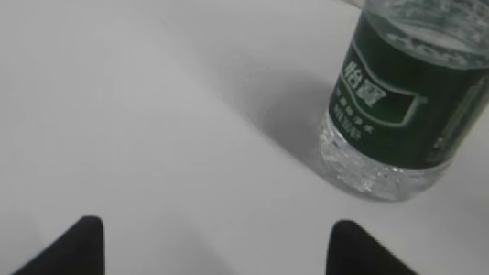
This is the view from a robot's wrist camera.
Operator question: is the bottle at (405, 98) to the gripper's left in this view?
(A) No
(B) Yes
(A) No
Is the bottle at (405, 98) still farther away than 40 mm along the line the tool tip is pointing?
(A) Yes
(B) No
(A) Yes
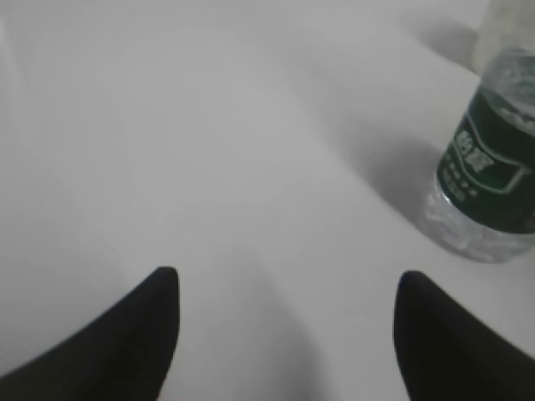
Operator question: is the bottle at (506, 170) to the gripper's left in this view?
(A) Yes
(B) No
(B) No
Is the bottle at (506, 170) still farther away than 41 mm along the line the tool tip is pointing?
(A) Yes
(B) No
(A) Yes
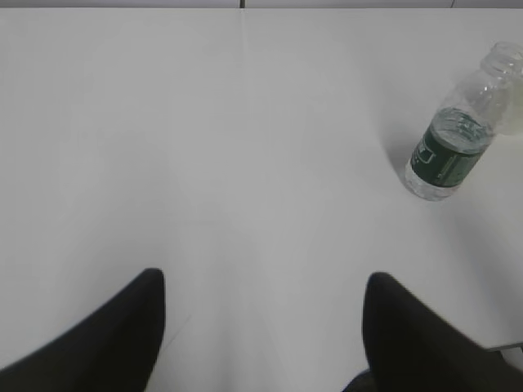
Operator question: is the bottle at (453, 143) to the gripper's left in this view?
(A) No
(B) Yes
(A) No
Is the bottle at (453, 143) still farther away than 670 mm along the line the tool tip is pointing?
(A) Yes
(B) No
(B) No
